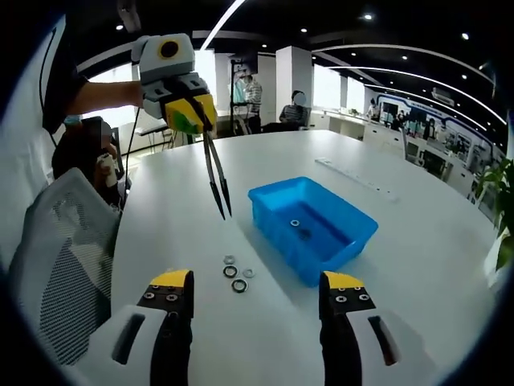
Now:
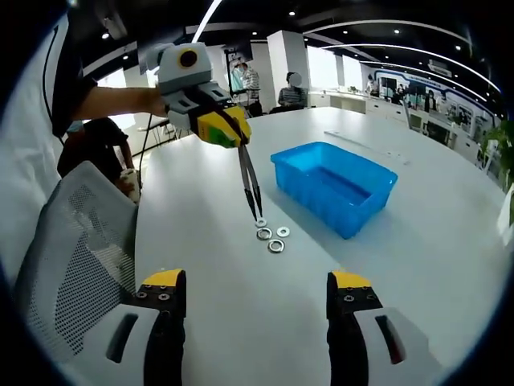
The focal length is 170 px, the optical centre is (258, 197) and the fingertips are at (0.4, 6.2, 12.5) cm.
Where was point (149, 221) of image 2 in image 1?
[130, 239]
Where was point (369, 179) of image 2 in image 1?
[350, 225]
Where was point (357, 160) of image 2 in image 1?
[339, 203]
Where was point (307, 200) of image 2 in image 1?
[279, 242]
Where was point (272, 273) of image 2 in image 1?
[232, 311]
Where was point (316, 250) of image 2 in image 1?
[280, 295]
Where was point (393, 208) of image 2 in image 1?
[371, 252]
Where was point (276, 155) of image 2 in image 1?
[255, 190]
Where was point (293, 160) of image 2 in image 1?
[271, 196]
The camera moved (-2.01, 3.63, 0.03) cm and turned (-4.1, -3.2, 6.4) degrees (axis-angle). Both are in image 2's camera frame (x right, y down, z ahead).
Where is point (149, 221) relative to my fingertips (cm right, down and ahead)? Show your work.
In image 1: (130, 239)
Lens distortion: too large to triangulate
Depth by eye: about 24.8 cm
Right of the camera: about -18.7 cm
Down from the camera: about 4.1 cm
Offset = (right, down, depth) - fingertips = (-18.7, 4.1, 24.8) - (0.4, 6.2, 12.5) = (-19.1, -2.1, 12.3) cm
Between the fingers? no
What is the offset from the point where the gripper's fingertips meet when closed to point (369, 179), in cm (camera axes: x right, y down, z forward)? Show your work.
In image 1: (350, 225)
Lens distortion: too large to triangulate
Depth by eye: about 22.7 cm
Right of the camera: about 17.6 cm
Down from the camera: about -2.8 cm
Offset = (right, down, depth) - fingertips = (17.6, -2.8, 22.7) - (0.4, 6.2, 12.5) = (17.2, -9.0, 10.2) cm
Between the fingers? no
